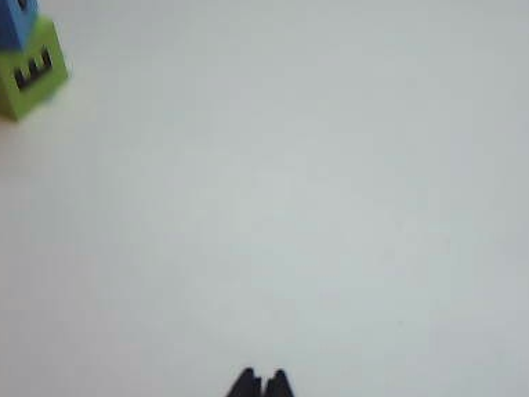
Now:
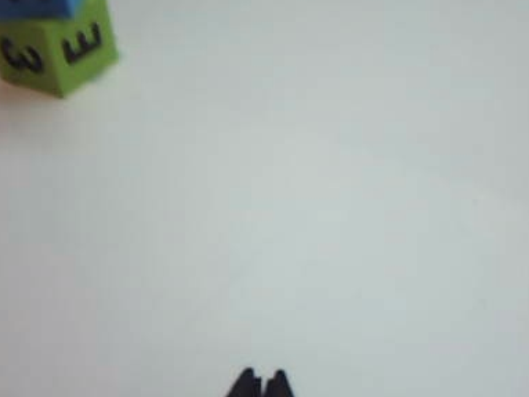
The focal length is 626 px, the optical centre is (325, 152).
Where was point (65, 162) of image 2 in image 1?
[23, 190]
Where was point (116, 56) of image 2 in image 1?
[67, 76]
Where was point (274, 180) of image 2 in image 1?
[219, 205]
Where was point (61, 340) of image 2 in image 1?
[30, 368]
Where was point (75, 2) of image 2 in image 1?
[24, 34]
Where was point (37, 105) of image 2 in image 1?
out of view
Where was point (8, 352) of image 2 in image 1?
out of view
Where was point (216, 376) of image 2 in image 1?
[168, 396]
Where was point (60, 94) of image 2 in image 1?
[14, 118]
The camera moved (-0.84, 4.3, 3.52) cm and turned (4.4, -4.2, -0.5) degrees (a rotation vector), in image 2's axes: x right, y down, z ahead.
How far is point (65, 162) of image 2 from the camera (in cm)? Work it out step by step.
In image 1: (23, 190)
Lens distortion: small
Without the rotation = (23, 190) rotated by (-4.4, 4.2, 0.5) degrees = (75, 234)
Disparity in y = 234 - 162 = 72 px
Pixels from centre = 234 - 152 = 82 px
Depth = (focal length × move down - pixels from centre × move ahead) / disparity = (626 × 4.3 - 82 × 3.52) / 72 = (2691.8 - 288.64) / 72 = 2403.16 / 72 = 33.4 cm
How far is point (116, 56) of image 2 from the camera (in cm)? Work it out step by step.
In image 1: (67, 76)
Lens distortion: small
Without the rotation = (67, 76) rotated by (-4.4, 4.2, 0.5) degrees = (121, 124)
Disparity in y = 124 - 56 = 68 px
Pixels from centre = 124 - 152 = -28 px
Depth = (focal length × move down - pixels from centre × move ahead) / disparity = (626 × 4.3 - (-28) × 3.52) / 68 = (2691.8 - (-98.56)) / 68 = 2790.36 / 68 = 41.0 cm
